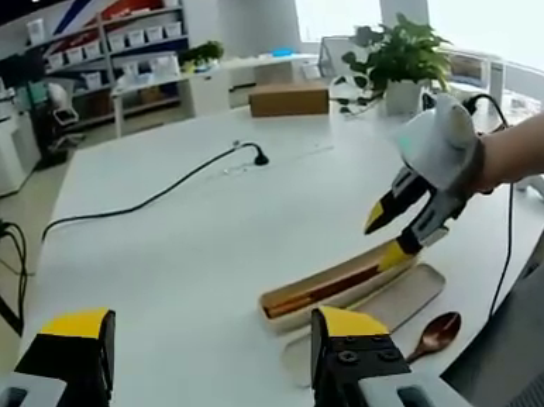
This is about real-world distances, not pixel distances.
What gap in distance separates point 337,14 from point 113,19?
3.78m

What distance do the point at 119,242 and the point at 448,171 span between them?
0.52 metres

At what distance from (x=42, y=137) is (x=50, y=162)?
0.47 m

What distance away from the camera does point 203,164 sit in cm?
76.6

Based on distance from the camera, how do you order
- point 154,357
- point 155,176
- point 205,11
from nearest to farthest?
point 154,357 → point 155,176 → point 205,11

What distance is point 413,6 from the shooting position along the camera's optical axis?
2.27 m

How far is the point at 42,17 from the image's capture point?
3.42m

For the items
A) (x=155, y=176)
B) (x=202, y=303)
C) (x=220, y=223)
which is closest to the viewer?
(x=202, y=303)

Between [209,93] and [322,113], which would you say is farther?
[209,93]

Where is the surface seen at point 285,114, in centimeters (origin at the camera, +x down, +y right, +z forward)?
(-33.2, 5.5, 108.9)

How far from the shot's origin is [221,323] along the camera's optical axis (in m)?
0.34

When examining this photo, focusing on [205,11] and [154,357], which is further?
[205,11]

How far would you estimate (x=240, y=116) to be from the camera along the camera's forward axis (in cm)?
114.5

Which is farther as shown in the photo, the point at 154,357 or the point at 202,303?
the point at 202,303

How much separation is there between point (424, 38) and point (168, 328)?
1153mm

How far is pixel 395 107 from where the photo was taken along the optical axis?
101.5 cm

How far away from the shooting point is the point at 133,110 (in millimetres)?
4390

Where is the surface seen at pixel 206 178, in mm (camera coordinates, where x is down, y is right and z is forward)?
(-59, -154, 687)

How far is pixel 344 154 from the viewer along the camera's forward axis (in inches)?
28.99

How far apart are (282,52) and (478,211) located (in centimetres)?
348.6

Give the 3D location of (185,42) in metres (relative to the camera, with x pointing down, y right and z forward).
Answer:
(-2.881, -1.491, 4.627)

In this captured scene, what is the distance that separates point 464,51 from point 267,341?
287.5 centimetres

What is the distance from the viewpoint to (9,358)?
3.132 ft
